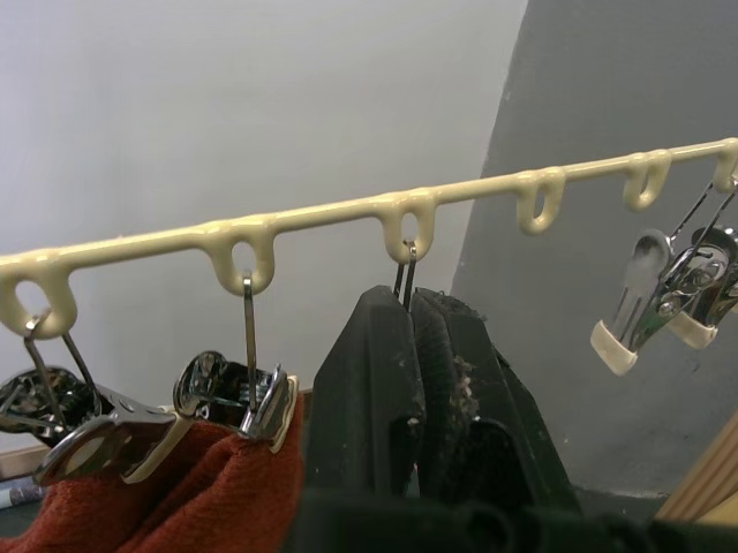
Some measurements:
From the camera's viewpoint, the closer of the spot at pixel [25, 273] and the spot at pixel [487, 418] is the spot at pixel [487, 418].
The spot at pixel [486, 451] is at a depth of 0.06 m.
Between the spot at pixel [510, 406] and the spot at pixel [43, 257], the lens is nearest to the spot at pixel [510, 406].
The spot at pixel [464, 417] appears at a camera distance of 0.06 m.
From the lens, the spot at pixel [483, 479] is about 0.06 m away.
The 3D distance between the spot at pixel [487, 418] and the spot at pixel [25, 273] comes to 0.10 m.
